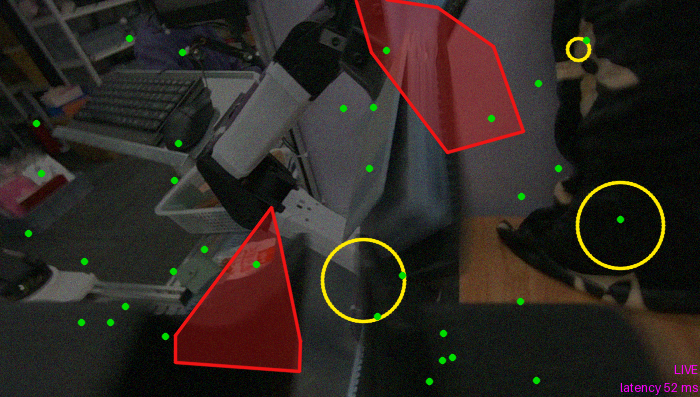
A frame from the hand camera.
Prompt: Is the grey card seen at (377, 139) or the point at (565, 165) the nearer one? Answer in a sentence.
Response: Out of the grey card seen at (377, 139) and the point at (565, 165), closest to the camera is the grey card seen at (377, 139).

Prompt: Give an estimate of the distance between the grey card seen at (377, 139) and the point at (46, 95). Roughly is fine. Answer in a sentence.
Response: As the crow flies, the grey card seen at (377, 139) to the point at (46, 95) is 456 centimetres.

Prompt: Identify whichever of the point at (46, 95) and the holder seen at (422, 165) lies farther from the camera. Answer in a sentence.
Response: Of the two, the point at (46, 95) and the holder seen at (422, 165), the farther is the point at (46, 95).

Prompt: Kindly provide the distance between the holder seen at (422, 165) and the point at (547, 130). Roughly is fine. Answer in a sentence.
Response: The straight-line distance between the holder seen at (422, 165) and the point at (547, 130) is 67 centimetres.

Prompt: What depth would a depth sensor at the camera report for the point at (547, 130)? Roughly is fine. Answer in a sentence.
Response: The estimated depth of the point at (547, 130) from the camera is 66 centimetres.

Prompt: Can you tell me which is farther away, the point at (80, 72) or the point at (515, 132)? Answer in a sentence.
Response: Given the point at (80, 72) and the point at (515, 132), the farther one from the lens is the point at (80, 72).

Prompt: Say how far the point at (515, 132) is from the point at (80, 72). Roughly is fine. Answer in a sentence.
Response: The 3D distance between the point at (515, 132) and the point at (80, 72) comes to 424 centimetres.

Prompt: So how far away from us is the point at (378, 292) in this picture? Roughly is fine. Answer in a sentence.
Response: The point at (378, 292) is at a depth of 10 centimetres.

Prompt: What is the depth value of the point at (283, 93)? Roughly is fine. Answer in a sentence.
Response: As far as I can tell, the point at (283, 93) is 37 centimetres from the camera.

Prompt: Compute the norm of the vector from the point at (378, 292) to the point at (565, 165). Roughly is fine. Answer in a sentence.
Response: The 3D distance between the point at (378, 292) and the point at (565, 165) comes to 72 centimetres.

